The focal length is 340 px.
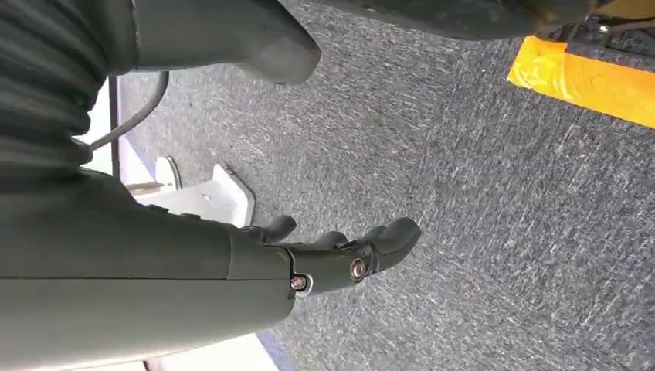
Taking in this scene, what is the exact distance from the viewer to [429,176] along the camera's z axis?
68.1 cm

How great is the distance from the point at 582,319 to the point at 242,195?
1034 millimetres

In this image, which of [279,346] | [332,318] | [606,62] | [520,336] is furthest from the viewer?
[279,346]

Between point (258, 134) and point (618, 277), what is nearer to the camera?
point (618, 277)

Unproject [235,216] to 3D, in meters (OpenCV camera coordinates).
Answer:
(-0.350, 0.110, 1.273)

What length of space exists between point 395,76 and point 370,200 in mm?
287

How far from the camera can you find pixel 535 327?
0.57 m

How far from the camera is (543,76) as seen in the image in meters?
0.51

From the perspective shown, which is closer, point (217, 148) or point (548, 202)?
point (548, 202)

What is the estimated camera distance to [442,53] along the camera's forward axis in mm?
621

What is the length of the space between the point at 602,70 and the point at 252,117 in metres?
0.94

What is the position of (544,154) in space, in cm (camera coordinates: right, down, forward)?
(34.2, -5.2, 52.4)

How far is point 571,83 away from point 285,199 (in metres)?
0.79

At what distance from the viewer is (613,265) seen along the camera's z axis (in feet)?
1.58

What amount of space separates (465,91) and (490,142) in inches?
4.05

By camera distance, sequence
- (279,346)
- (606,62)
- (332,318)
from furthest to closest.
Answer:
(279,346) > (332,318) > (606,62)

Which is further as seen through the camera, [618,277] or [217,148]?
[217,148]

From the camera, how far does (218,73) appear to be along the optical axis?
4.188 feet

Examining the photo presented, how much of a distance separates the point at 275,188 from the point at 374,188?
16.53 inches

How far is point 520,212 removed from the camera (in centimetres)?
56.4

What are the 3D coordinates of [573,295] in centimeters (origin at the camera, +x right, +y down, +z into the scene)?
(38.8, 17.1, 52.3)

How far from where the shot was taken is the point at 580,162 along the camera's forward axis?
492 millimetres

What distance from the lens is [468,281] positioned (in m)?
0.65
